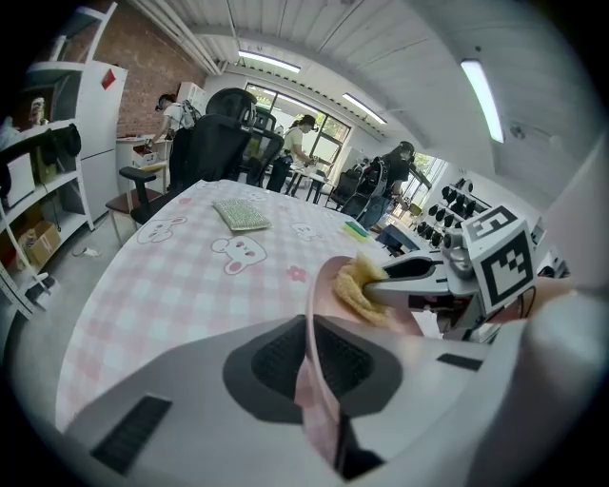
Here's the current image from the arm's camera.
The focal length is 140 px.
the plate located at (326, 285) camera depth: 16 cm
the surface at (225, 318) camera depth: 13 cm
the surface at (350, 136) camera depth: 365 cm
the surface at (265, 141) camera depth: 94 cm
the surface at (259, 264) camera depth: 21 cm
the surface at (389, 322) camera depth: 16 cm
